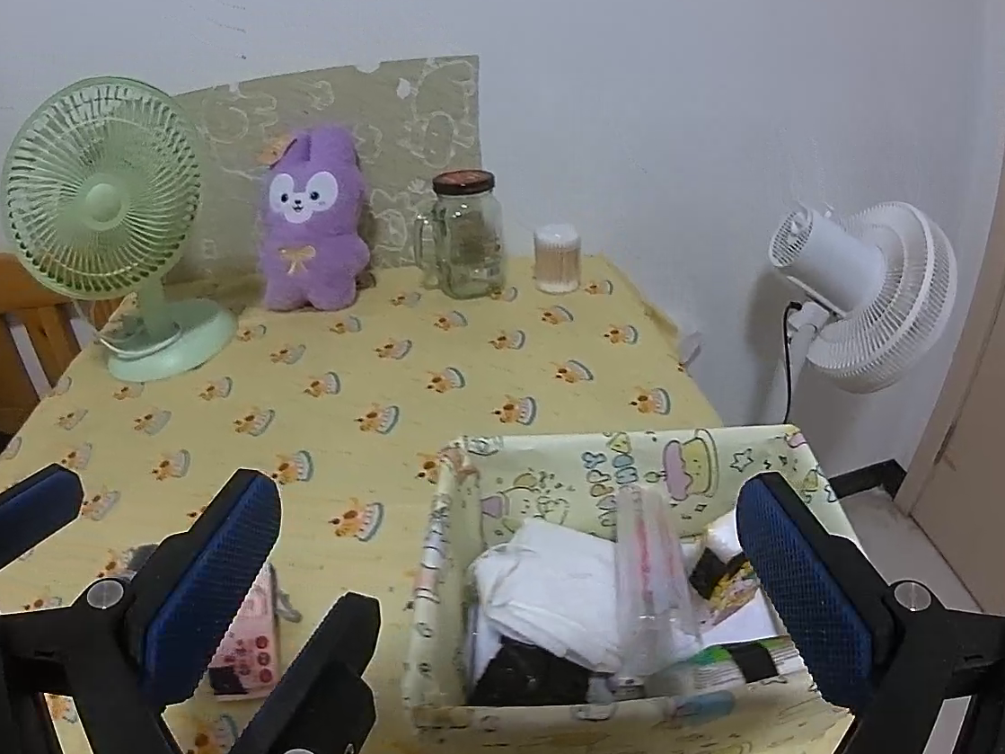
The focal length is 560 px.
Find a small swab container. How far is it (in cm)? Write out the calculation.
Pixel: (559, 258)
Edges: (557, 225), (557, 293)
Size in pixels = 293 − 225 = 68 px
True size ≈ 8.3 cm
Depth = focal length × true size / size in pixels = 560 × 8.3 / 68 = 68.4 cm
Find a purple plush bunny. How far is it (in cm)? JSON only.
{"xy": [314, 231], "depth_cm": 61.3}
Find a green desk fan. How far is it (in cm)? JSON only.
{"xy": [103, 222], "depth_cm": 39.6}
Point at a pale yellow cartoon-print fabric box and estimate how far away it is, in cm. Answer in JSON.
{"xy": [530, 734], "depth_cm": 15.0}
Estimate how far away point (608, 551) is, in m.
0.271
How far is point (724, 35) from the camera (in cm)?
65.7
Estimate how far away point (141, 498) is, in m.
0.361
